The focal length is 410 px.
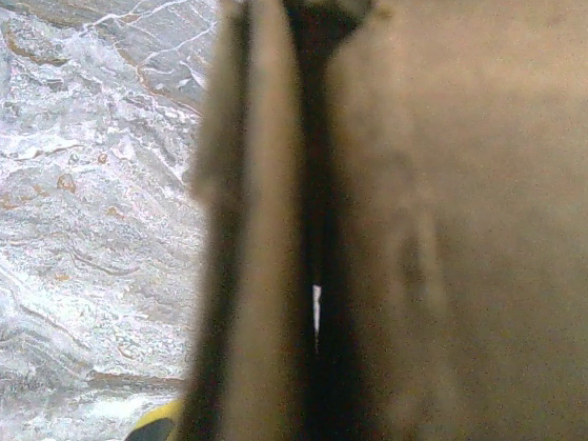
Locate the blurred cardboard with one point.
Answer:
[472,228]

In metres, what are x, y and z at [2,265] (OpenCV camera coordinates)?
(-0.213, 0.033, 0.308)

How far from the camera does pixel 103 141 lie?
354 mm

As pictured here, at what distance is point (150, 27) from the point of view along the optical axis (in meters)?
0.39

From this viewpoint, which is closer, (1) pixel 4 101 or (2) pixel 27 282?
(2) pixel 27 282

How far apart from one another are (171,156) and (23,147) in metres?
0.11

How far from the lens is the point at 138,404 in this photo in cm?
32.0

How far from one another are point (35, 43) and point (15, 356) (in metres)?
0.25

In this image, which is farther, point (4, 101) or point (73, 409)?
point (4, 101)

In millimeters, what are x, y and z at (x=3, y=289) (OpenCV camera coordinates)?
(-211, 50, 304)

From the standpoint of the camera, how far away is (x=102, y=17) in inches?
14.85

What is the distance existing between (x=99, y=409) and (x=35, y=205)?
6.40 inches

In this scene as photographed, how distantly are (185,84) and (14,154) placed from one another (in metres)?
0.15

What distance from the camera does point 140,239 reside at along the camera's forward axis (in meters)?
0.35

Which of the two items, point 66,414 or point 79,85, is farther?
point 79,85

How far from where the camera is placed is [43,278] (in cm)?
31.5

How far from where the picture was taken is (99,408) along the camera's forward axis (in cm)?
31.0

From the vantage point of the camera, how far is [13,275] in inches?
12.15
